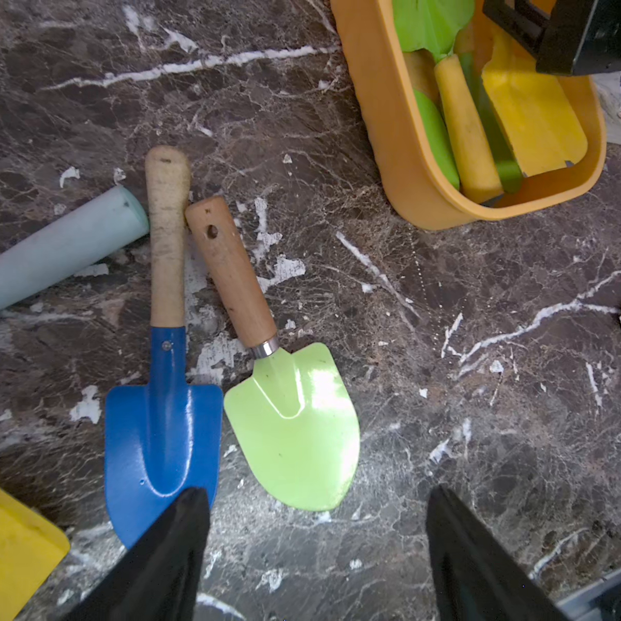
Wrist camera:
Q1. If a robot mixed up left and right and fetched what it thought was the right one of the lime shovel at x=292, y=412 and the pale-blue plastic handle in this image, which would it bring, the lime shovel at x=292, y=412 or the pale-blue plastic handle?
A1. the pale-blue plastic handle

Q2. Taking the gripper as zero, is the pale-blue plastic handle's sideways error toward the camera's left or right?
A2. left

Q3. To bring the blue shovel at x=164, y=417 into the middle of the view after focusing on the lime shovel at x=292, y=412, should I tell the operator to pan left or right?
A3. left

